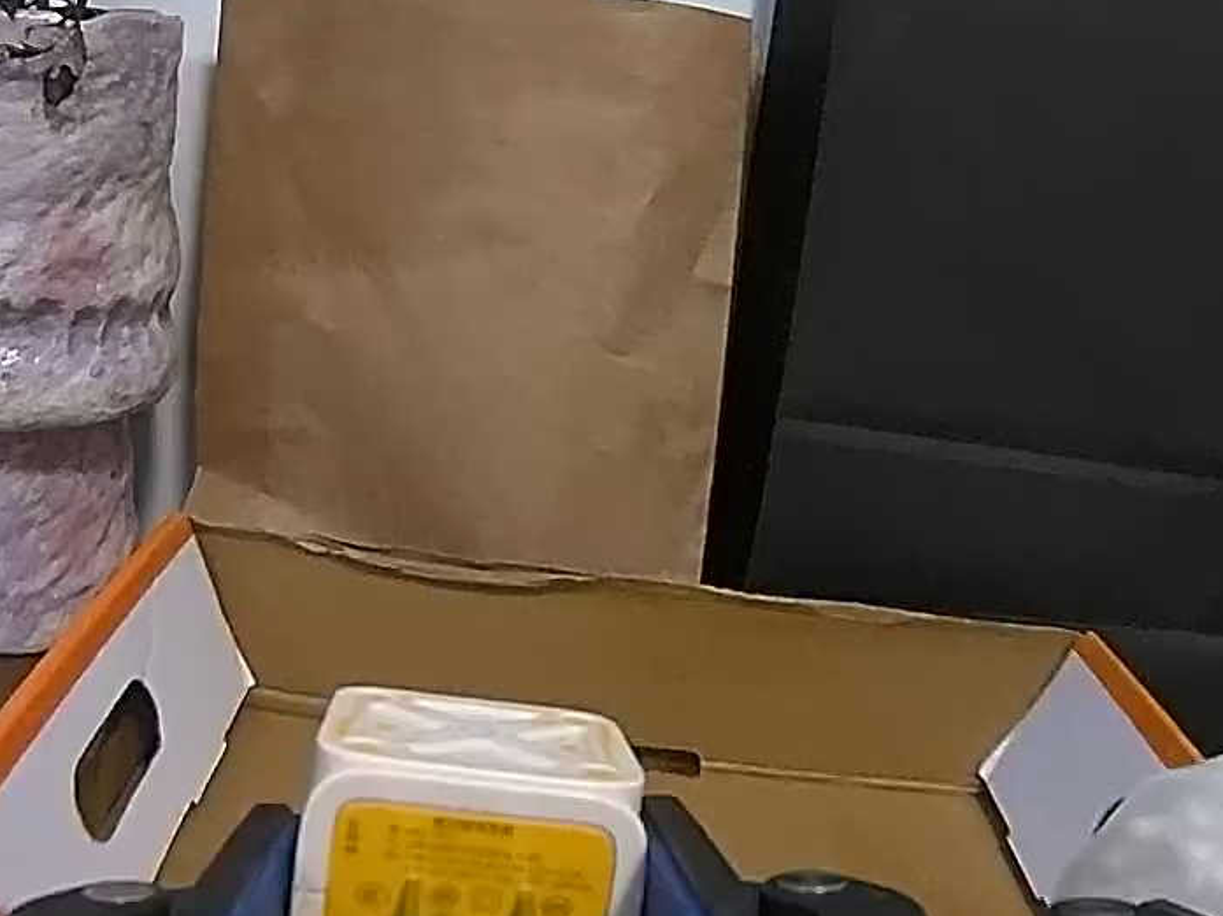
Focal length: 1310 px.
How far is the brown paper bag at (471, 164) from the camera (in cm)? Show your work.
Actual size: about 20.7 cm
Edges: (207, 137), (737, 192)
Apparent size = sqrt((737 - 207)^2 + (192 - 137)^2) = 533 px
Distance from the camera = focal length * actual size / apparent size = 1310 * 20.7 / 533 = 50.9 cm
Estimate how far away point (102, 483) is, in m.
0.490
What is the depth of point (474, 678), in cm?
46.2
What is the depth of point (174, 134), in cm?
46.4
